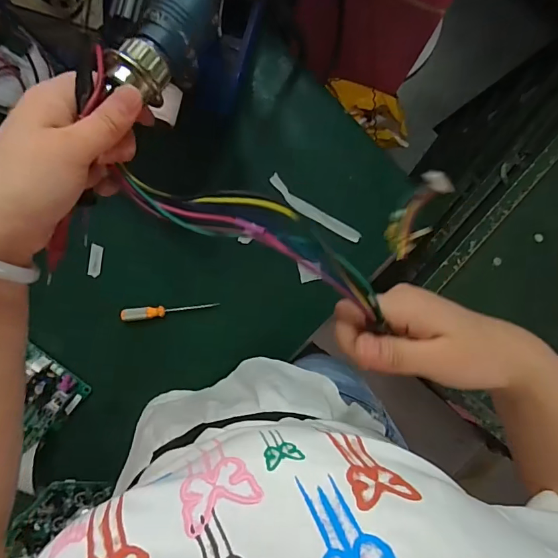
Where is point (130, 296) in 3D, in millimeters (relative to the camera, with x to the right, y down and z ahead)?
(-196, 23, 561)

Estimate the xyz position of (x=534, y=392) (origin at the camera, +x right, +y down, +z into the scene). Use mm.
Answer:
(170, 75, 282)

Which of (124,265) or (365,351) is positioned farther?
(124,265)

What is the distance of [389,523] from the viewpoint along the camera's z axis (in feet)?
0.682

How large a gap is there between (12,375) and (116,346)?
1.009ft

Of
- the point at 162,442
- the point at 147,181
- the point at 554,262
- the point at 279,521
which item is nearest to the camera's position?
the point at 279,521

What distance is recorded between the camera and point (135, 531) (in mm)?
231

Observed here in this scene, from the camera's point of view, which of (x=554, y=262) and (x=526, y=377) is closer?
(x=526, y=377)

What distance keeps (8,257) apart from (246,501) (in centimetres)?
19.0

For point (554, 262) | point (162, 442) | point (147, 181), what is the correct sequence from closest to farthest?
1. point (162, 442)
2. point (554, 262)
3. point (147, 181)

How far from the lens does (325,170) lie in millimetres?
560

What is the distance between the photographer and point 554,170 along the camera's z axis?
514 millimetres

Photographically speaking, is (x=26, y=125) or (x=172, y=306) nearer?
(x=26, y=125)

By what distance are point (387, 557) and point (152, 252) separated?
0.450 m

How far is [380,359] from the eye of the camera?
255 mm

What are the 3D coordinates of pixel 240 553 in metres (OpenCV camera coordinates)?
(-0.019, 0.136, 0.211)

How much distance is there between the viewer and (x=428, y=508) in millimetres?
219

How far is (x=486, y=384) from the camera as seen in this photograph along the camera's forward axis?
0.897 ft

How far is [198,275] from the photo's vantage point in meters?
0.553

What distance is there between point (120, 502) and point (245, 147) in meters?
0.432

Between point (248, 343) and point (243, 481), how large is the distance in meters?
0.342

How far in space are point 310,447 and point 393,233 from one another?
288 millimetres

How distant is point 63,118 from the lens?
0.240m
